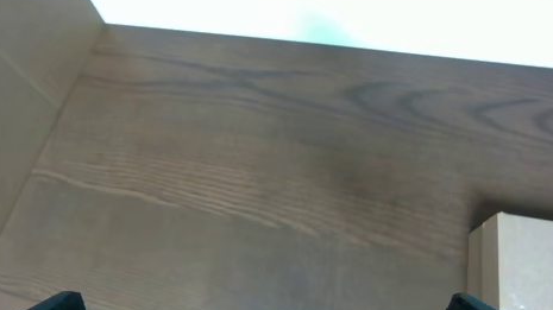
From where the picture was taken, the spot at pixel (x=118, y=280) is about 0.56 metres away.
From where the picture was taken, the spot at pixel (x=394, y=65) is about 0.69 metres away.
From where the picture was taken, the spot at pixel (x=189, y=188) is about 0.62 metres away.
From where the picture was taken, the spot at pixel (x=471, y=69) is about 0.67 metres away.
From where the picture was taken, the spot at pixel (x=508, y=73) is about 0.66 metres away.
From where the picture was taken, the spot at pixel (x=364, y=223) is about 0.57 metres away.
